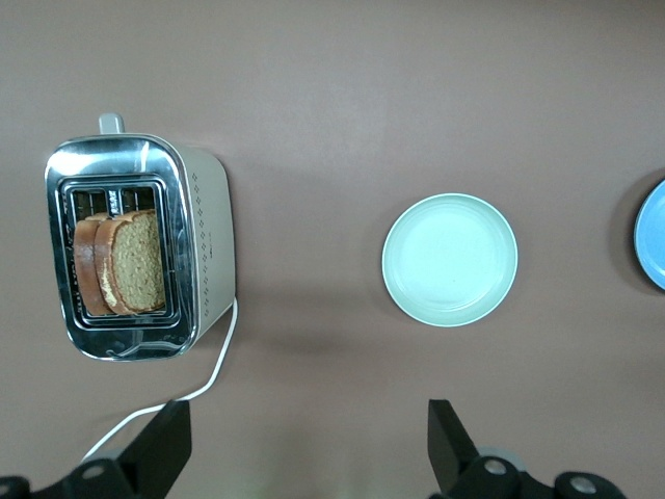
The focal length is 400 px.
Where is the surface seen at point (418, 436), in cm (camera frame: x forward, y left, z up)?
(65.6, -13.5, -29.8)

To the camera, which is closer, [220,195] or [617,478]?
[220,195]

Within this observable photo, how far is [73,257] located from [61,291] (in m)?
0.042

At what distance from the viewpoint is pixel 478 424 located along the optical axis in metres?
0.652

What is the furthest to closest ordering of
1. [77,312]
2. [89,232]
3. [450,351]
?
[450,351]
[77,312]
[89,232]

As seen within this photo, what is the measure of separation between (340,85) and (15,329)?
0.635 metres

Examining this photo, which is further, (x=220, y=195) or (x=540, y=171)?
(x=540, y=171)

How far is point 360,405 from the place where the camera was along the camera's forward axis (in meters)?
0.650

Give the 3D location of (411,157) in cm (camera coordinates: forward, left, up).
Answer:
(59.0, -11.2, 14.1)

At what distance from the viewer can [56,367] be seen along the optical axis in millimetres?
647

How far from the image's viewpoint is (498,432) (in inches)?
25.72

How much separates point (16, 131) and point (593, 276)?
0.895 meters

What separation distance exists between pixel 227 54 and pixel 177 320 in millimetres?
380

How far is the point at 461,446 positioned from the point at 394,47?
572 millimetres

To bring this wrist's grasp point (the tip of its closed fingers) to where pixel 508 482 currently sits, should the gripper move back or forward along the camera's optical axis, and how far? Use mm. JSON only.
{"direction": "back", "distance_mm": 67}

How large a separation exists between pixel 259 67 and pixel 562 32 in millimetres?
430

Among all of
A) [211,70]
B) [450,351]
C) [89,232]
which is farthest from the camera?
[450,351]

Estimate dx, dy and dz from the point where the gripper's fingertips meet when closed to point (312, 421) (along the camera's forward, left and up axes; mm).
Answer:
(491, 28, -211)

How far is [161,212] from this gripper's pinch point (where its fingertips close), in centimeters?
33.0

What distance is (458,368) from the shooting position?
0.638 metres

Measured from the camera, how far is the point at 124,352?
0.449 m

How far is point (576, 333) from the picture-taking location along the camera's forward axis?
0.626m

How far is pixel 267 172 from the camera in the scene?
0.595m

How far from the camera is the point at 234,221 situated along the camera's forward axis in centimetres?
60.6

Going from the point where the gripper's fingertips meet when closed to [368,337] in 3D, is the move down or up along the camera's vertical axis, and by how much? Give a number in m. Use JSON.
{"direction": "down", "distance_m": 0.068}

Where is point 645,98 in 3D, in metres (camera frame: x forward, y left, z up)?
(0.572, -0.444, 0.223)

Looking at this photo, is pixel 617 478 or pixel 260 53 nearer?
pixel 260 53
